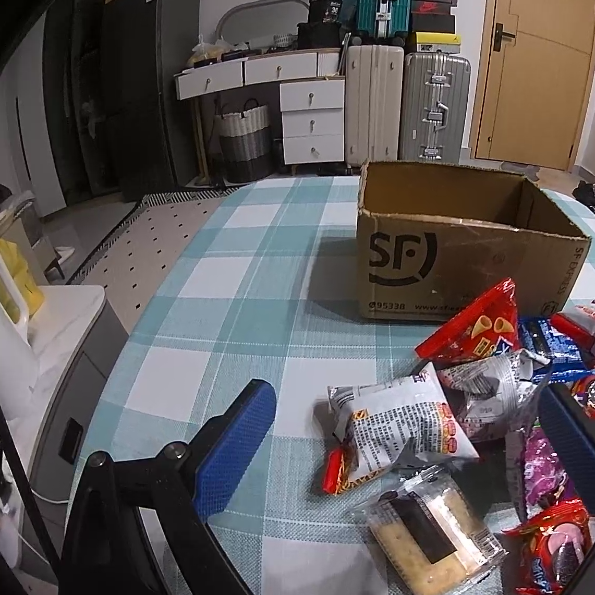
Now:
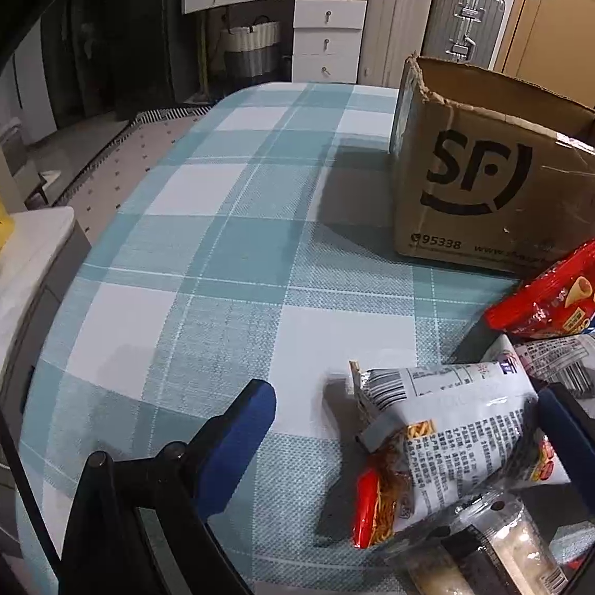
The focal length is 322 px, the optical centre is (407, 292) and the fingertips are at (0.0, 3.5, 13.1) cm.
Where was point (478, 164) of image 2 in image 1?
[401, 250]
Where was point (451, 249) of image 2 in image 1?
[398, 309]
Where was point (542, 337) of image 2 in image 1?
[460, 361]
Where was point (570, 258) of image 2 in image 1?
[473, 304]
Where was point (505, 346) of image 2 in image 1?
[426, 369]
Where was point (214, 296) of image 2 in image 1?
[238, 354]
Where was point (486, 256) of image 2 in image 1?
[425, 311]
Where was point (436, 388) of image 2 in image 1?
[371, 392]
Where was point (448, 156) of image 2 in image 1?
[380, 248]
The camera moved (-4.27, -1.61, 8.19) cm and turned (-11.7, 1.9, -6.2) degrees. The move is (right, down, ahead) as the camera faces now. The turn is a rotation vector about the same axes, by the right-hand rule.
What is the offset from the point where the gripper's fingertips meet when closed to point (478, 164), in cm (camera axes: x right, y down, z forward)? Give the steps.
Match in image 1: (401, 250)
Lens distortion: small
With the camera's turn undone = (401, 250) rotated by (11.7, -1.9, 6.2) degrees = (398, 179)
Parallax in x = 398 - 478 = -80 px
Pixels from centre = 398 - 407 = -9 px
Depth = (focal length * move right - pixels from centre * move ahead) / parallax = (322 * (-4.27) - (-9) * 8.19) / (-80) = (-1374.94 - (-73.71)) / (-80) = -1301.23 / (-80) = 16.3 cm
Right of the camera: about 3.9 cm
Down from the camera: about -7.0 cm
Offset = (right, down, depth) - fingertips = (3.9, -7.0, 16.3) - (0.0, 3.5, 13.1) = (3.9, -10.5, 3.2) cm
Is that point where the fingertips would close? no
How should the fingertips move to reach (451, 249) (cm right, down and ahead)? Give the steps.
Match in image 1: (398, 309)
Lens distortion: small
With the camera's turn undone = (398, 309) rotated by (11.7, -1.9, 6.2) degrees = (389, 241)
Parallax in x = 389 - 451 = -62 px
Pixels from centre = 389 - 407 = -18 px
Depth = (focal length * move right - pixels from centre * move ahead) / parallax = (322 * (-4.27) - (-18) * 8.19) / (-62) = (-1374.94 - (-147.42)) / (-62) = -1227.52 / (-62) = 19.8 cm
Right of the camera = (x - centre x) * depth / focal length = (451 - 407) * 19.8 / 322 = 2.7 cm
Down from the camera = (y - centre y) * depth / focal length = (249 - 292) * 19.8 / 322 = -2.6 cm
Offset = (right, down, depth) - fingertips = (2.7, -2.6, 19.8) - (0.0, 3.5, 13.1) = (2.7, -6.1, 6.7) cm
Is that point where the fingertips would close? no
